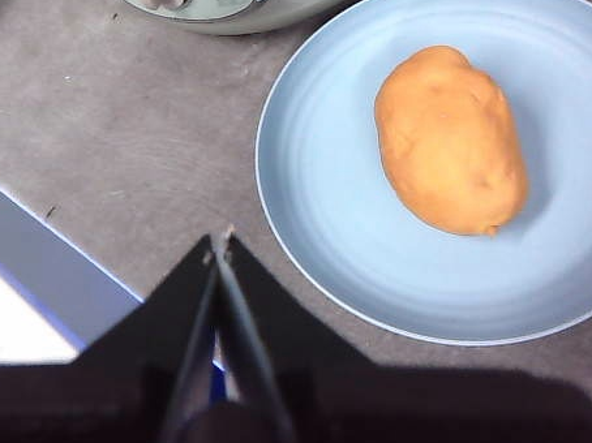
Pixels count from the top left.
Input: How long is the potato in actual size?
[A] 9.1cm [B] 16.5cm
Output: [A] 9.1cm
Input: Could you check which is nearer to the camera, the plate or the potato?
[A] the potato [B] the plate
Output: [A] the potato
